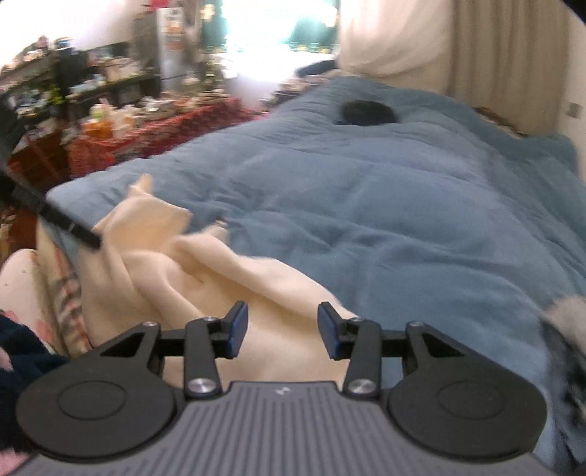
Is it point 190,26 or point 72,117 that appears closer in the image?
point 72,117

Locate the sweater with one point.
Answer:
(227,278)

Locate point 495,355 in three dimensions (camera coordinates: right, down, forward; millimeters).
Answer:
(219, 114, 198)

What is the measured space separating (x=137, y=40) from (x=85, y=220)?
2.987 metres

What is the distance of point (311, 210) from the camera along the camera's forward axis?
18.41 inches

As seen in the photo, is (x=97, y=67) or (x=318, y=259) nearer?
(x=318, y=259)

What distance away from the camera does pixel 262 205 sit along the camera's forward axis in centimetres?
52.0

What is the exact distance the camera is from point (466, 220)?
374 mm

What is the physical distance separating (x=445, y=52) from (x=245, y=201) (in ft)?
5.408

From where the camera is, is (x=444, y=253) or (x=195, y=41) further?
(x=195, y=41)

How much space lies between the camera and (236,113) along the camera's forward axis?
1.671 metres

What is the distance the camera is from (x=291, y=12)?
156.2 cm

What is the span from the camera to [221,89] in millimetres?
2409

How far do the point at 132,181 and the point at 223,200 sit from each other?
0.731 feet

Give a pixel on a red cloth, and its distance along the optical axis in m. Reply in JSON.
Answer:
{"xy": [147, 136], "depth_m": 1.201}

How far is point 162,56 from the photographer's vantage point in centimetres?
203.0

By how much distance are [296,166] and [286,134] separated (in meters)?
0.303

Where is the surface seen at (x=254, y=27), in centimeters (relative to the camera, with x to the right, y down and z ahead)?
(-24.5, -188.8, 179.4)

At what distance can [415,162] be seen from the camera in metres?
0.607
